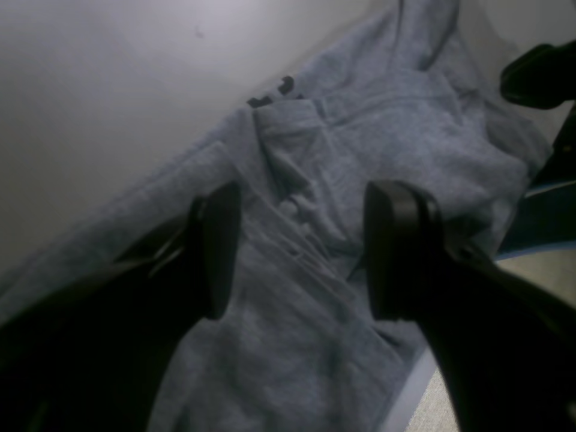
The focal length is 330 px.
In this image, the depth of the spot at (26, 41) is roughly 164 millimeters.
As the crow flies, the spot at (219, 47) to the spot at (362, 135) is 103 millimeters.
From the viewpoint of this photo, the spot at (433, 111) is 242 millimeters away.
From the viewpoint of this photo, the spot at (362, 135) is 215 millimeters away.
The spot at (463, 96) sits 260 millimeters from the camera.
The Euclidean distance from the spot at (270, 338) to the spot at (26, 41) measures 189 millimeters.
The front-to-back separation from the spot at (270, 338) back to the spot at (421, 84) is 69 millimeters.
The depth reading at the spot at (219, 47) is 197 millimeters.
